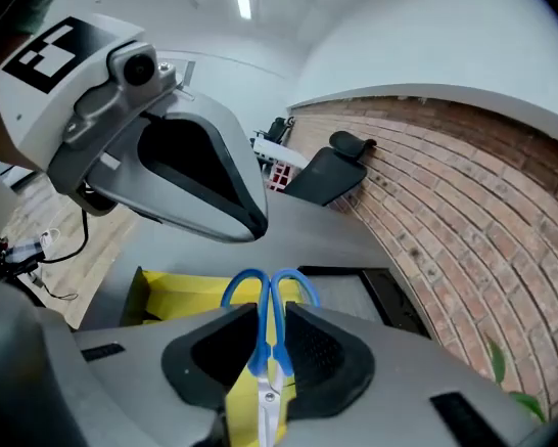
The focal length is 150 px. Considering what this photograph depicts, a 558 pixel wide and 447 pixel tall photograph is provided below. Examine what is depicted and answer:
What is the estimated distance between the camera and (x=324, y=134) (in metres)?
1.265

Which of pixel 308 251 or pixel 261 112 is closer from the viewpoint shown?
pixel 308 251

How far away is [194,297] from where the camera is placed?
0.178 meters

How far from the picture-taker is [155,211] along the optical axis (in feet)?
0.192

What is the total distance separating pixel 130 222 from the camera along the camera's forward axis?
21.5 centimetres

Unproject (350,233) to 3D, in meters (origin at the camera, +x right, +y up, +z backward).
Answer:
(0.252, -0.035, -0.524)

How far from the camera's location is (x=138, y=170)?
0.183 feet

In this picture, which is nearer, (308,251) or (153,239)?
(153,239)

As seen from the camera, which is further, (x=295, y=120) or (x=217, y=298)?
(x=295, y=120)

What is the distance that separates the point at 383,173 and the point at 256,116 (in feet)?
10.537

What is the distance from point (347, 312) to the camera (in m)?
0.192

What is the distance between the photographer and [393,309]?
0.671ft

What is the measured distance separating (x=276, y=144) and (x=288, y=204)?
1.263m

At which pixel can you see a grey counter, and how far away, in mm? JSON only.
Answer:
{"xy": [325, 238], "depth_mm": 432}

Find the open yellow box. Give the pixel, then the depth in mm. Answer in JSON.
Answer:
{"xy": [176, 289], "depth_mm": 170}

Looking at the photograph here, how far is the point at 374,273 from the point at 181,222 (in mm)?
314

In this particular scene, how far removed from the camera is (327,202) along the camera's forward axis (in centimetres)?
74.4

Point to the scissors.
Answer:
(268, 357)

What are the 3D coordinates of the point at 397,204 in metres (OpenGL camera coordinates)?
(0.477, 0.081, -0.545)

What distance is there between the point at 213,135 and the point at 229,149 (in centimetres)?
1.3
